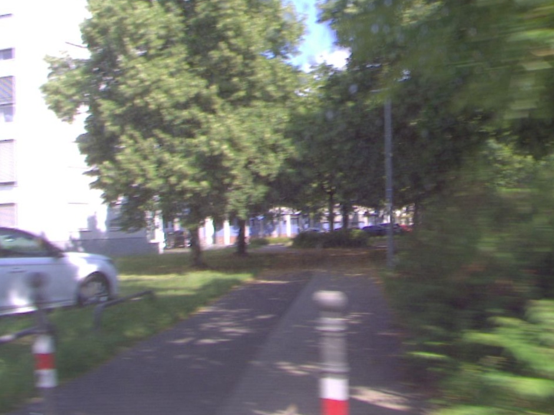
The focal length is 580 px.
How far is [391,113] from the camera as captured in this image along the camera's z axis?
16.6m

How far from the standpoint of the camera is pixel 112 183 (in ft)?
57.0

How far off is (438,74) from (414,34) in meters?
0.23

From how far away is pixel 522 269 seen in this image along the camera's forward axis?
514 centimetres

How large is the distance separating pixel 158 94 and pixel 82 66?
3480 millimetres

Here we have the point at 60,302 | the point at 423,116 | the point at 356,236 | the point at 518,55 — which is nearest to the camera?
the point at 518,55

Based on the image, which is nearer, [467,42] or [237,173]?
[467,42]

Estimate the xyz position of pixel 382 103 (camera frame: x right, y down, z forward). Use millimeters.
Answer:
(2812, -2684, 15210)

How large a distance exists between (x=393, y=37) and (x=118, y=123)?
1481 cm

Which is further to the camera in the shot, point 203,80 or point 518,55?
point 203,80

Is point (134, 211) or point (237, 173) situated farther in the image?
point (134, 211)

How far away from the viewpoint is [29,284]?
9.55m

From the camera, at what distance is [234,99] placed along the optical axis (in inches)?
751

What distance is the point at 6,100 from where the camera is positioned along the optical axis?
32.9 m

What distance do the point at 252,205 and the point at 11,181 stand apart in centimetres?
1911

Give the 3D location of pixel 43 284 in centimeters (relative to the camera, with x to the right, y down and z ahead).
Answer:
(-355, 114, 973)

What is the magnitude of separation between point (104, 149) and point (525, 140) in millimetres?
12364

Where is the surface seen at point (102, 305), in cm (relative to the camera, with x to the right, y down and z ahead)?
(-229, 127, 832)

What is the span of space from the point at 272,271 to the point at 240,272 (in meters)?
0.88

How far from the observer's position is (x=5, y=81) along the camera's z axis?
108 feet

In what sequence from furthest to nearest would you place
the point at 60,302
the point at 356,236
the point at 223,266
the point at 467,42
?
the point at 356,236
the point at 223,266
the point at 60,302
the point at 467,42

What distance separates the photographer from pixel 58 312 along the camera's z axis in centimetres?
866

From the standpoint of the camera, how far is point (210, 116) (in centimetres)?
1703
